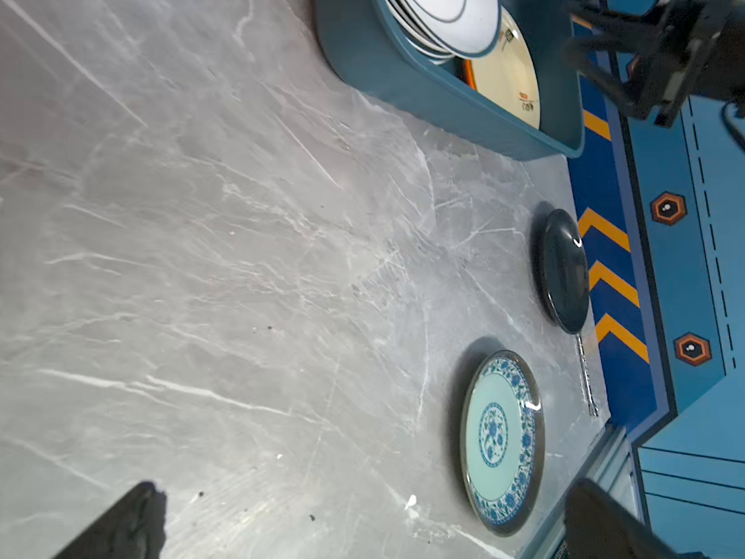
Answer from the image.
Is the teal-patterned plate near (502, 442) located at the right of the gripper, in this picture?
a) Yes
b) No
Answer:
a)
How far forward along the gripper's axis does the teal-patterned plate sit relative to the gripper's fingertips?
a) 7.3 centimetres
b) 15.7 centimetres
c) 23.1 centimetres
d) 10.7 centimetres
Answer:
c)
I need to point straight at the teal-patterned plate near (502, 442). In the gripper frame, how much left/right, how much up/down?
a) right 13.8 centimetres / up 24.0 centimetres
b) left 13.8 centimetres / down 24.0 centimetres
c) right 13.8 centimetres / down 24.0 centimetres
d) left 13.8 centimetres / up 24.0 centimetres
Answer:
c)
